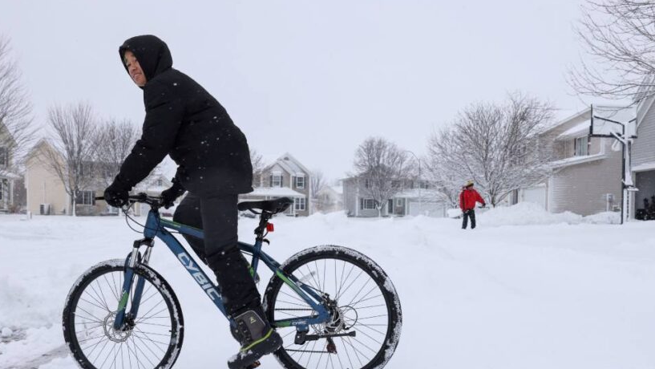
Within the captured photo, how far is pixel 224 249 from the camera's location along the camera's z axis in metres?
2.69

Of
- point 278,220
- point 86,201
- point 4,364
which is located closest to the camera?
point 4,364

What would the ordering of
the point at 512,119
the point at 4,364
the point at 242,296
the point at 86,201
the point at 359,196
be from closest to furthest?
the point at 242,296 → the point at 4,364 → the point at 512,119 → the point at 86,201 → the point at 359,196

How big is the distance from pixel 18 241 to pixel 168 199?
10564 millimetres

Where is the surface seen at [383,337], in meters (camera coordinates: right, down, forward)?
(0.39, 1.06, 3.18)

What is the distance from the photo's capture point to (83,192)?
4195cm

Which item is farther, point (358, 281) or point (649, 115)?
point (649, 115)

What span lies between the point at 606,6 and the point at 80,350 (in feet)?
43.2

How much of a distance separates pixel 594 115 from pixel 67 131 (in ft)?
108

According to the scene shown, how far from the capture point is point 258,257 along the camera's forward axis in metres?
2.90

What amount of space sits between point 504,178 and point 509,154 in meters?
1.52

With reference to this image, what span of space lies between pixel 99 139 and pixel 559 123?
33096 mm

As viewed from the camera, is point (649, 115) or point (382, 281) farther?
point (649, 115)

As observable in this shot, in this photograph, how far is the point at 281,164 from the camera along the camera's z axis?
174ft

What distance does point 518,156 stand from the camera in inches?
1165

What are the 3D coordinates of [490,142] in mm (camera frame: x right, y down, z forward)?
(10332, -2654, 30067)

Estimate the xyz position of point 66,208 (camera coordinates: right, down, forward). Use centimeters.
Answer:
(-2441, 228, 4171)

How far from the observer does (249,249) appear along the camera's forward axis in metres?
2.89

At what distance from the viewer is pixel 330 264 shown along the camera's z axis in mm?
3047

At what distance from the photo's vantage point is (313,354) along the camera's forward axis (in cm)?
299

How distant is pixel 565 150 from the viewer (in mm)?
33417

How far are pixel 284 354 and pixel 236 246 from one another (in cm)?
75

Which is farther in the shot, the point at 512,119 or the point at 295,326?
the point at 512,119
